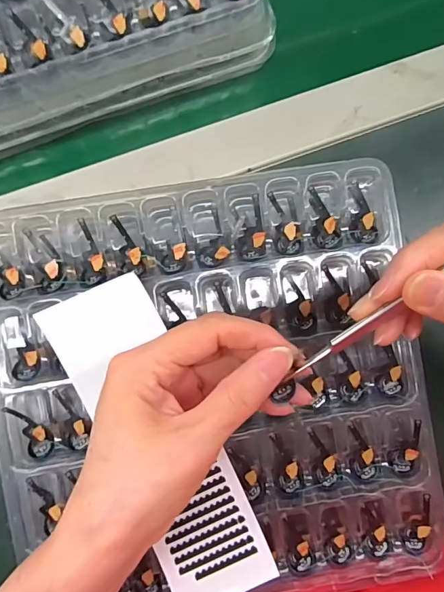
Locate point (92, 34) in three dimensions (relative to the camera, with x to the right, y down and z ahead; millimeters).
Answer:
(-74, -153, 279)

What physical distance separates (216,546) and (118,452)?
0.111m

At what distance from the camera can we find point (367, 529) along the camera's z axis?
0.258 meters

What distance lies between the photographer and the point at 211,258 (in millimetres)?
274

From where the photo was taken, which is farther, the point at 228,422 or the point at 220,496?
the point at 220,496

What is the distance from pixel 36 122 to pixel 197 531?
0.269 metres

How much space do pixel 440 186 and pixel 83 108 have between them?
9.92 inches

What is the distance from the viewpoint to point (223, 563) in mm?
244

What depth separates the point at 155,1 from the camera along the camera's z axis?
27.4 cm

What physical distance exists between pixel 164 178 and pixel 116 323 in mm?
123

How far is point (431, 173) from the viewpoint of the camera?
316 millimetres

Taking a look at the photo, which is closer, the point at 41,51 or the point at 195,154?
the point at 41,51

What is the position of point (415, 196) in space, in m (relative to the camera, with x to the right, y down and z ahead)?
(0.142, -0.072, 0.312)

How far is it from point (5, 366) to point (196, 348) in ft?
0.473

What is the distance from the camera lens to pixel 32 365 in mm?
276

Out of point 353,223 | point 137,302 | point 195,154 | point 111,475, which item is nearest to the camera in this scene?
point 111,475

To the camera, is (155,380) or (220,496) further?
(220,496)

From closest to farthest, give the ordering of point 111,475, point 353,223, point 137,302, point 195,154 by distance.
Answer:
point 111,475, point 137,302, point 353,223, point 195,154

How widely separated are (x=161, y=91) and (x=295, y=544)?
0.310m

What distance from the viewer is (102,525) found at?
178 mm

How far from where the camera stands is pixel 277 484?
0.862 ft

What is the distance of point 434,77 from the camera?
31.4 cm

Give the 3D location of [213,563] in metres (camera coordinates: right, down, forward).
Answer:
(-0.005, 0.156, 0.246)
